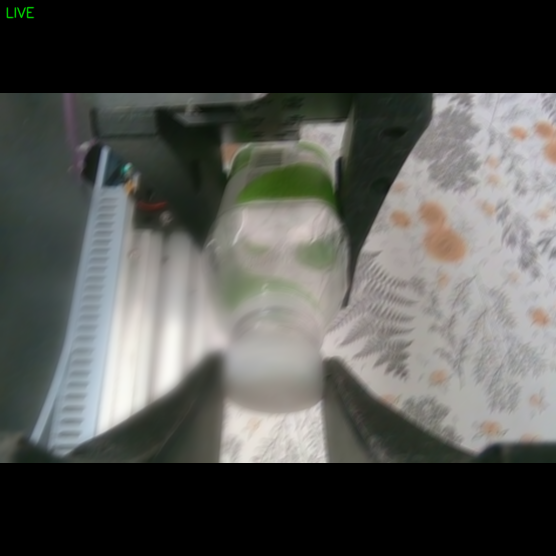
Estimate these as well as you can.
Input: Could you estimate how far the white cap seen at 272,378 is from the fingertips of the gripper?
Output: 0.6 inches
